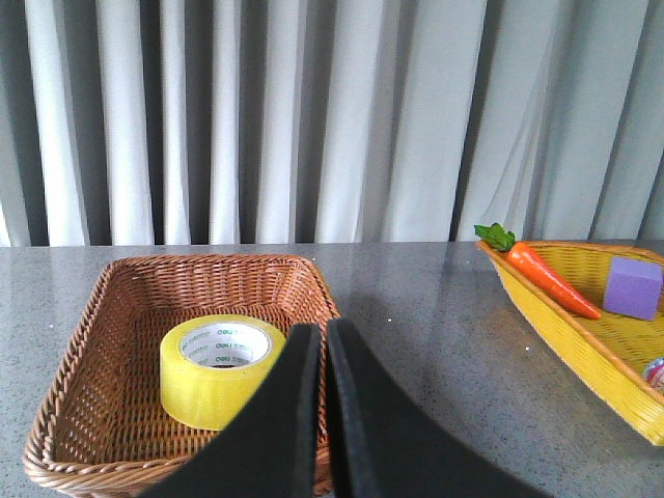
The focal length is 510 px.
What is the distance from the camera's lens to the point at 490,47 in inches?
31.47

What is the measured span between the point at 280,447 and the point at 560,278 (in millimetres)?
696

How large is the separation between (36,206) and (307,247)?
41.5 cm

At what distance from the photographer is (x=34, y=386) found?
47.0 centimetres

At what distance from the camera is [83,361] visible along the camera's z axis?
41.9cm

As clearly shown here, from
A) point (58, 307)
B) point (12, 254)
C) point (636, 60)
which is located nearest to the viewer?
point (58, 307)

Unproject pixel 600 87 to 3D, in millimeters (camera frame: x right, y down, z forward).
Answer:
(449, -232, 860)

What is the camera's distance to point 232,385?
40.7 centimetres

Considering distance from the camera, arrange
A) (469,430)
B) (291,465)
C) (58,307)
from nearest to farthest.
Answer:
(291,465) < (469,430) < (58,307)

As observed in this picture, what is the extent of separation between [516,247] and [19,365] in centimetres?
61.1

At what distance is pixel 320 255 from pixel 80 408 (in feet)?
1.57

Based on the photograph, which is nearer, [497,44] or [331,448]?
[331,448]

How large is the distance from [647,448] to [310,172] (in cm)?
58.4

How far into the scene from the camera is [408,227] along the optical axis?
0.91m

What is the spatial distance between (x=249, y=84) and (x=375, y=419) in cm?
75.4

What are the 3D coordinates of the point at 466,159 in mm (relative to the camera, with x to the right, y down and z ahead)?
(231, -115, 880)

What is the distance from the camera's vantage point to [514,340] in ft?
2.05

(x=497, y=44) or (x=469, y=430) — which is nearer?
(x=469, y=430)

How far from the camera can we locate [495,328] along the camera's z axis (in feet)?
2.13

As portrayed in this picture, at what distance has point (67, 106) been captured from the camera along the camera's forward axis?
27.80 inches

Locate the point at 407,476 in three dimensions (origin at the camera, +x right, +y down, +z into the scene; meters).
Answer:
(0.009, 0.030, 0.061)

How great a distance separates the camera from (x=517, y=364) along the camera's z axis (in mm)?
576
